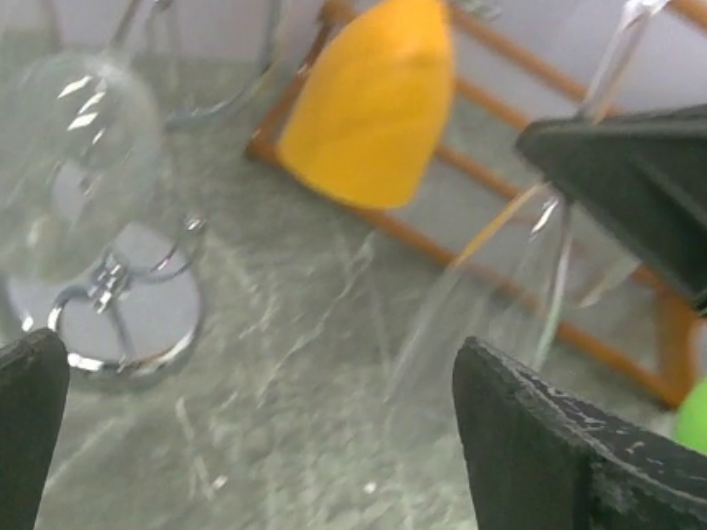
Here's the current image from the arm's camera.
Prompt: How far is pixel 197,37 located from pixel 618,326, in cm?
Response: Approximately 53.3 cm.

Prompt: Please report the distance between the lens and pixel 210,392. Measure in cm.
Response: Approximately 49.4 cm.

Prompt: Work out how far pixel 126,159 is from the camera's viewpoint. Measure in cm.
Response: Around 27.2 cm.

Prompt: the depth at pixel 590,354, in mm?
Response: It's about 719 mm away.

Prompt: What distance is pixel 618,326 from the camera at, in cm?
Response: The depth is 77.4 cm.

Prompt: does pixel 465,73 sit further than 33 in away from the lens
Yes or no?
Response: No.

